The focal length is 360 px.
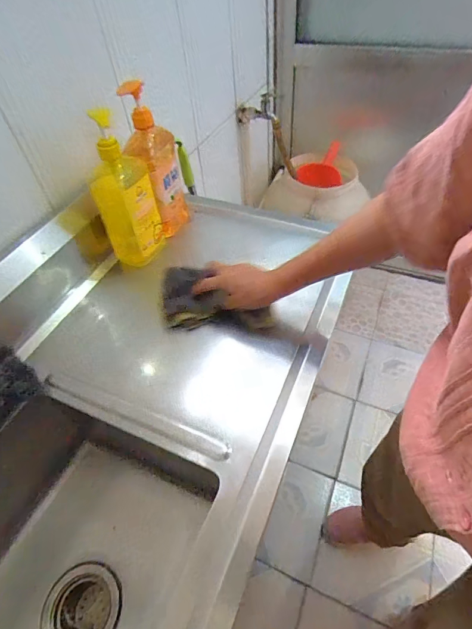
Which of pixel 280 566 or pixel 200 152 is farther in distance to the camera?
pixel 200 152

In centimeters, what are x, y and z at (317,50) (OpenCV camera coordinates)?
(26.0, -83.8, 113.6)

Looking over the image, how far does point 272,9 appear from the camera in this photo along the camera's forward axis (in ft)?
3.830

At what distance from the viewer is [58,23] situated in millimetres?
563

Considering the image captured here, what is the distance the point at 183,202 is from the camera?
0.737 metres

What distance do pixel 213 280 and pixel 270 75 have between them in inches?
45.77

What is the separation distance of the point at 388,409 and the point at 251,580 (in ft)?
2.352

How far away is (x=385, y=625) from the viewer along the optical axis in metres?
0.968

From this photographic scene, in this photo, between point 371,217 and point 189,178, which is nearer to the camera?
point 371,217

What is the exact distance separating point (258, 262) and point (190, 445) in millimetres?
495

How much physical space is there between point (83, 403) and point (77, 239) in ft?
1.027

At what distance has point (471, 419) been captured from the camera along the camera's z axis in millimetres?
247

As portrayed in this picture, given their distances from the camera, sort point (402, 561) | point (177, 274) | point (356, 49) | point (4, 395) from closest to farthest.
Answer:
point (4, 395) → point (177, 274) → point (402, 561) → point (356, 49)

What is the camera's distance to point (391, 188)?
1.251 feet

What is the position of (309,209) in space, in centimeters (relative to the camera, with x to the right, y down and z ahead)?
(26.0, -36.9, 126.5)

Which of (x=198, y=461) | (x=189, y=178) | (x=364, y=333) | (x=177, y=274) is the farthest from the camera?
(x=364, y=333)

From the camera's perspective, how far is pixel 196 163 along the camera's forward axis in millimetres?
1275

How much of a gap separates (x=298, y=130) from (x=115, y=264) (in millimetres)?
931

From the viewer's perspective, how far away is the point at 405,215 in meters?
0.370

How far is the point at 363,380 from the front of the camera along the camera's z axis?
142.6cm

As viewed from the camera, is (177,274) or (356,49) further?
(356,49)

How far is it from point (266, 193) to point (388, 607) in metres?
1.394

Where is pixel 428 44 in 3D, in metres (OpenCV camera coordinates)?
(0.652, -0.917, 1.215)
